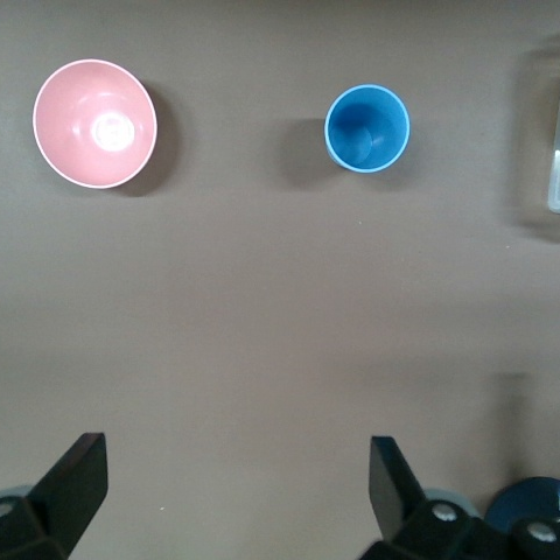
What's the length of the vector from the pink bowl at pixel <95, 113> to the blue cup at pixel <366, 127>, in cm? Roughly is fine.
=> 32 centimeters.
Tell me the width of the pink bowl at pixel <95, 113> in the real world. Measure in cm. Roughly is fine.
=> 14 centimeters.
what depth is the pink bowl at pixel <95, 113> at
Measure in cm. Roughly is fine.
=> 53 centimeters.
